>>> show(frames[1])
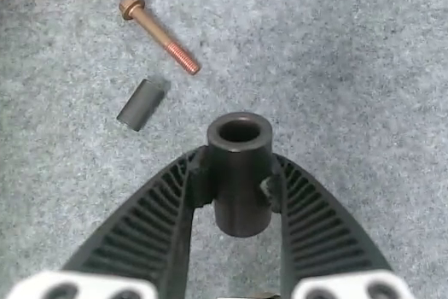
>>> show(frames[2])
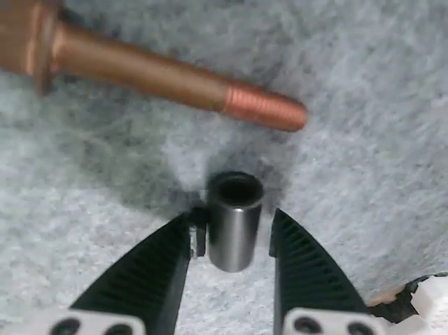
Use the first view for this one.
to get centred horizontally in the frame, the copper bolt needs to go right.
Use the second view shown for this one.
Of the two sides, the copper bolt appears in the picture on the left.
